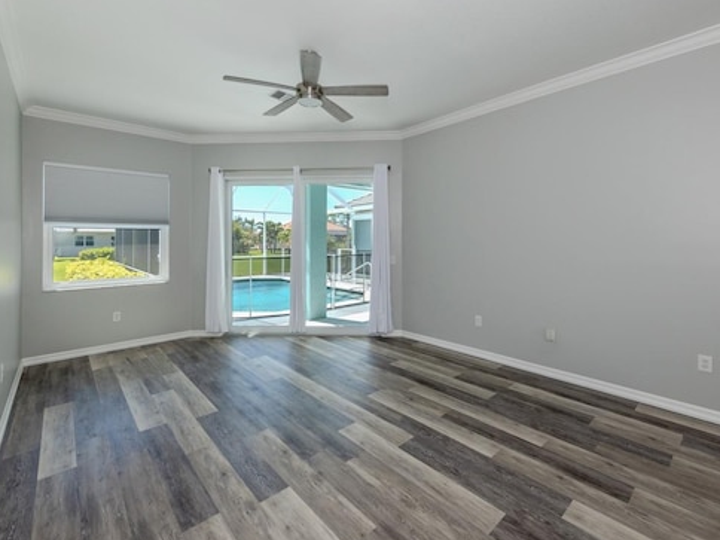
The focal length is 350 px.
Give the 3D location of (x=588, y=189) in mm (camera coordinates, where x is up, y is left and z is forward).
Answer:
(723, -1984, 3177)

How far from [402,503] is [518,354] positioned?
2.35 m

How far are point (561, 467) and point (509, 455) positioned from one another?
0.27m

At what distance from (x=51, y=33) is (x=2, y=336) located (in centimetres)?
220

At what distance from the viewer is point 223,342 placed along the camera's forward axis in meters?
4.39

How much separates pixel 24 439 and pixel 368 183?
13.6 ft

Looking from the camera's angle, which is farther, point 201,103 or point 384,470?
point 201,103

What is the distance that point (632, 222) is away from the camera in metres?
2.98

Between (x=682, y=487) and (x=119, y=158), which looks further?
(x=119, y=158)

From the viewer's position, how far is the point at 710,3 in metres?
2.24

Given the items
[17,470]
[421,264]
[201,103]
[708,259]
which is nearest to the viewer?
[17,470]

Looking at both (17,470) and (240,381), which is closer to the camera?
(17,470)

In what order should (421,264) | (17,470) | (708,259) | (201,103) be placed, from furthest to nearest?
(421,264) → (201,103) → (708,259) → (17,470)

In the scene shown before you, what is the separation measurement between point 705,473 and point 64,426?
13.3 feet

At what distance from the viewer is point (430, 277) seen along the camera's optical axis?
14.6 ft

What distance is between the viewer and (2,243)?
2403 millimetres

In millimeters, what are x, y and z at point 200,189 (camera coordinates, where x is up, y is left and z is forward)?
(1095, 2157, 4533)

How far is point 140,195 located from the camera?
417 cm

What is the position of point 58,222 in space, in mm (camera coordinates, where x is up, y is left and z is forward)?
(535, 3314, 3636)

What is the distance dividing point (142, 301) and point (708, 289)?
5458 mm

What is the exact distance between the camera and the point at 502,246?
3.80 meters

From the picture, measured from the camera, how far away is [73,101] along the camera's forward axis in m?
3.30

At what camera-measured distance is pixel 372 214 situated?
4682mm
